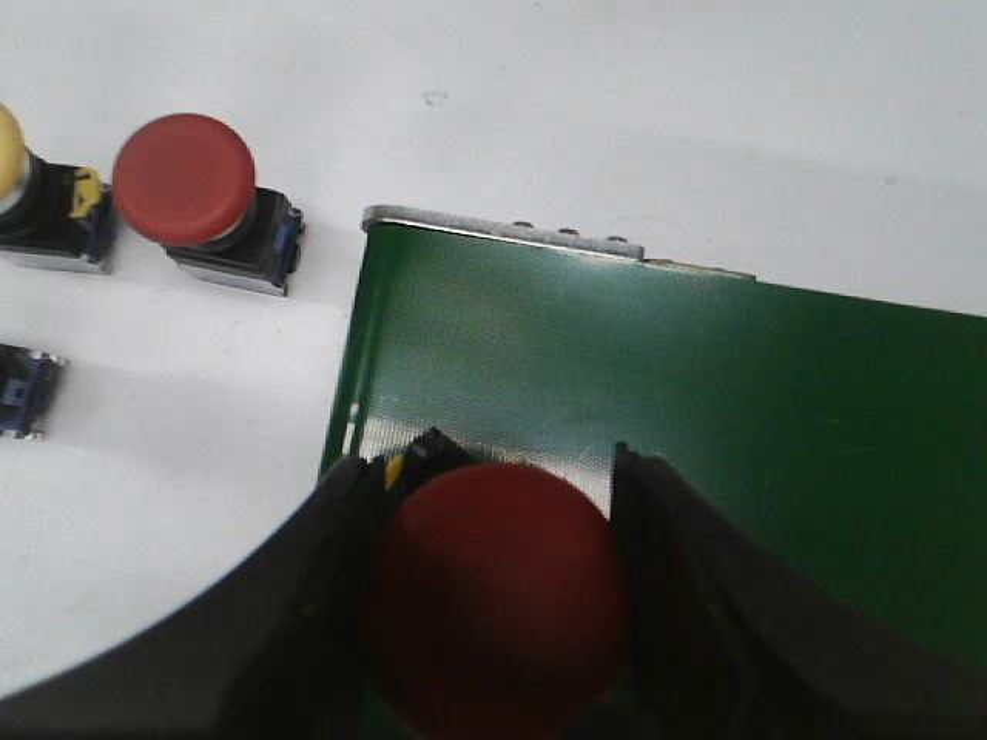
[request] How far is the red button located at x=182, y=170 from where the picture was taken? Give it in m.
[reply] 0.207 metres
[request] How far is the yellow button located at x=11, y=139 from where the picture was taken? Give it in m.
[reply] 0.209 metres
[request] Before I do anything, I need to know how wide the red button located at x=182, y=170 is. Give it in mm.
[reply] 37 millimetres
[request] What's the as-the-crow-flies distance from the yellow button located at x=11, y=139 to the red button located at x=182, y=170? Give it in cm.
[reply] 4.8 centimetres
